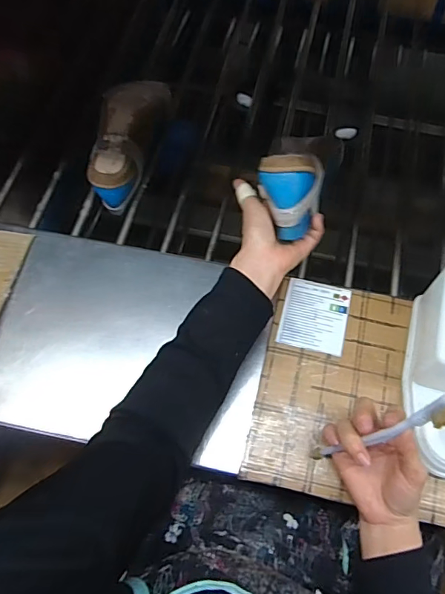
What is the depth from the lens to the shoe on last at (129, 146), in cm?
67.6
